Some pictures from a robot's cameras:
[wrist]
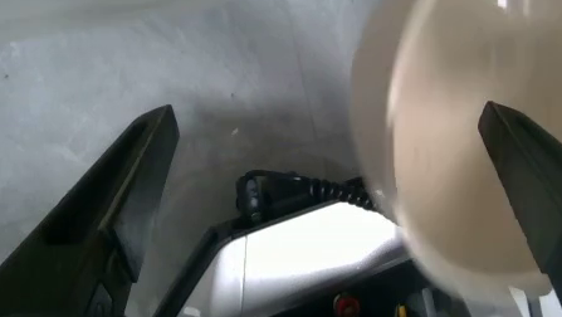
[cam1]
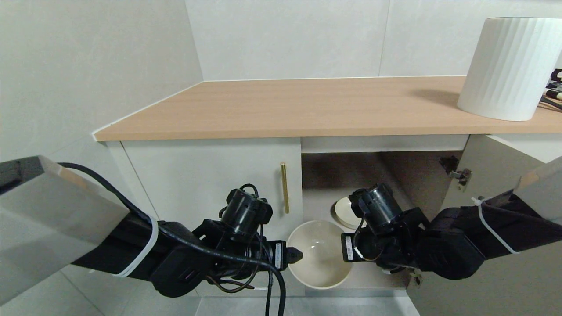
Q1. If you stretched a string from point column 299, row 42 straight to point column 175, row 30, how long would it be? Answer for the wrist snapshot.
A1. Best guess: 19.0cm.

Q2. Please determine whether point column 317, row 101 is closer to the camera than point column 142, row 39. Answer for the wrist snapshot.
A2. no

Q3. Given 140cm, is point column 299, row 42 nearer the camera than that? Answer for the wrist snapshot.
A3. yes

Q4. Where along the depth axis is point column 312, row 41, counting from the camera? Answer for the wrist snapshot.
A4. About 64.7cm from the camera.

